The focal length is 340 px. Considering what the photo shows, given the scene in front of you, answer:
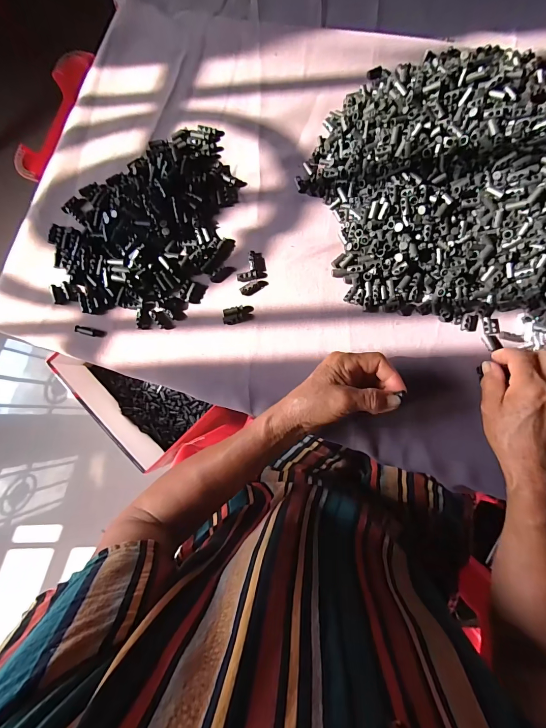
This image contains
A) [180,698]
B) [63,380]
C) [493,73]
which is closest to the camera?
[180,698]

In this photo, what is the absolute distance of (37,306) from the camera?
42.1cm

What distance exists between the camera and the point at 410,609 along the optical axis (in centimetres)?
28.4

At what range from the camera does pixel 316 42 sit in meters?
0.43

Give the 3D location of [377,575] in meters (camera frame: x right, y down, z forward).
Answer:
(0.099, 0.199, 0.321)

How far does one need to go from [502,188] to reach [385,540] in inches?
15.82

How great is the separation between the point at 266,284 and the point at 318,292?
2.48 inches

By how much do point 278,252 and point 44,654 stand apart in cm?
38.8

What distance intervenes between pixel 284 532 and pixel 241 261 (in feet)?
0.99

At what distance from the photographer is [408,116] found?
1.242 ft

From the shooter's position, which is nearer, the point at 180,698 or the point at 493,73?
the point at 180,698

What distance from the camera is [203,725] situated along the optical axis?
15.6cm

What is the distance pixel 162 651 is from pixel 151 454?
0.64 metres

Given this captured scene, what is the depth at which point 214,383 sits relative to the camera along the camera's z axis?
39.4cm

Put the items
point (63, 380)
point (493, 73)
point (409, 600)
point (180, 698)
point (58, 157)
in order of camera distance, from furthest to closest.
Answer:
point (63, 380), point (58, 157), point (493, 73), point (409, 600), point (180, 698)

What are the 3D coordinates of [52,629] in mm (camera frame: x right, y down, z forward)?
(-125, 151, 193)

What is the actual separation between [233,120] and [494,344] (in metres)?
0.42

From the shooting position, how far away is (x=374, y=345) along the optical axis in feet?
1.28

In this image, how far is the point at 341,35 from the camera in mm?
424

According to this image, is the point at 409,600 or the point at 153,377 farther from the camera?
the point at 153,377

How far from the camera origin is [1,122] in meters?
1.03

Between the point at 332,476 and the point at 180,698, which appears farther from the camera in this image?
the point at 332,476

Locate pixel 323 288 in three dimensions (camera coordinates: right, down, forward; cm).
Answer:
(6.0, -8.9, 40.2)
